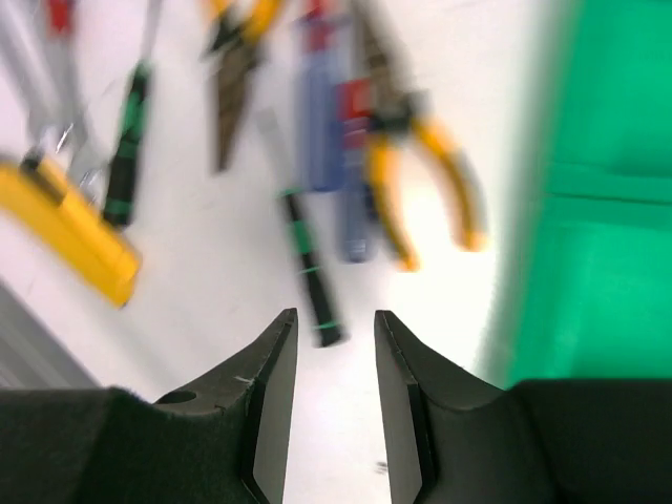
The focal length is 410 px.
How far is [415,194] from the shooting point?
0.245m

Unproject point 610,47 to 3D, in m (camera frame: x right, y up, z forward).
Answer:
(0.127, 0.098, 0.193)

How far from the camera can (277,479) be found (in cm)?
10.5

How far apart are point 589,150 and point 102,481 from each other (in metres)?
0.230

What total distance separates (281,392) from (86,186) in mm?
225

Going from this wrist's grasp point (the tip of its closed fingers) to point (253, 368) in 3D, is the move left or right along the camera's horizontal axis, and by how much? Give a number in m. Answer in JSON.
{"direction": "left", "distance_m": 0.017}

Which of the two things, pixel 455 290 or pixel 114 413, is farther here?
pixel 455 290

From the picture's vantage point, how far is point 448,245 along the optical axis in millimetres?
248

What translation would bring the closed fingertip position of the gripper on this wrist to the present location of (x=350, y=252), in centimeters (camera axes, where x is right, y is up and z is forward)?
(0.7, 2.5, 9.8)

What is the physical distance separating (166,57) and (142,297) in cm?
15.1

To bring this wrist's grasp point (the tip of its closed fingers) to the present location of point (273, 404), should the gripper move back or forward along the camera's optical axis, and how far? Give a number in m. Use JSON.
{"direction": "back", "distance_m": 0.053}

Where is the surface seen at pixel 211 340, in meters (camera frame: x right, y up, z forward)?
(-0.085, -0.056, 0.270)

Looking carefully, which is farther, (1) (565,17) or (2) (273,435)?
(1) (565,17)

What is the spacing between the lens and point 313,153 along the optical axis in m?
0.242

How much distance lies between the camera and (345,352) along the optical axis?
0.866 ft

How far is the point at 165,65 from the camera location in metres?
0.245

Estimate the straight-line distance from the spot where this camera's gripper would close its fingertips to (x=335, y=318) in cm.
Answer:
10.4

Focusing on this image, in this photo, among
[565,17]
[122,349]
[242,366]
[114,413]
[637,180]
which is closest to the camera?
[114,413]

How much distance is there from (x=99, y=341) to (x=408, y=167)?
0.768ft

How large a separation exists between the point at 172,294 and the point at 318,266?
99 mm

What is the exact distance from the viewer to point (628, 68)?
194 millimetres

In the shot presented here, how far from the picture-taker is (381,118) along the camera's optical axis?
9.08 inches

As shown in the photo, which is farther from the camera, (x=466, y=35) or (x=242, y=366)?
(x=466, y=35)

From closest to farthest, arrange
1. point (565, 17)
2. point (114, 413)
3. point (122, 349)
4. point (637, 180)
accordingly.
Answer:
point (114, 413)
point (637, 180)
point (565, 17)
point (122, 349)

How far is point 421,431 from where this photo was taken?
70mm

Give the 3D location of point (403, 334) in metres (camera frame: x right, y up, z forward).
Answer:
(0.018, -0.022, 0.116)

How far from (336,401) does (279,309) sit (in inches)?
2.81
